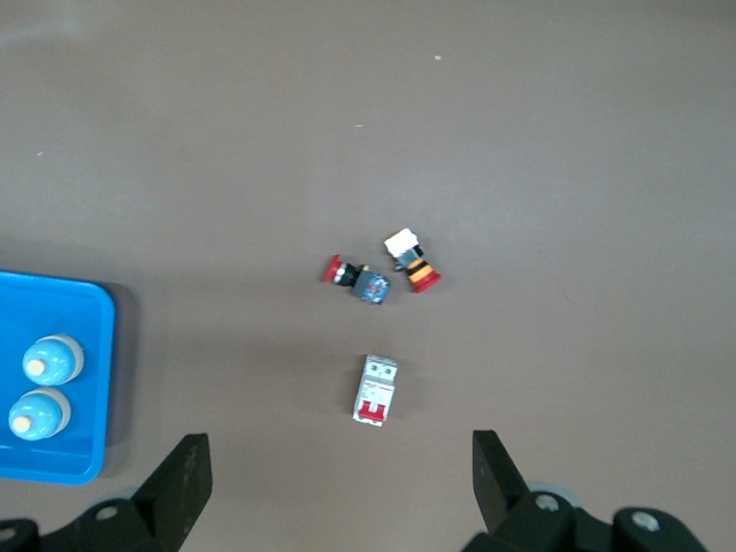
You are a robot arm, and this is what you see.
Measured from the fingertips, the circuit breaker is 36.5 centimeters away.
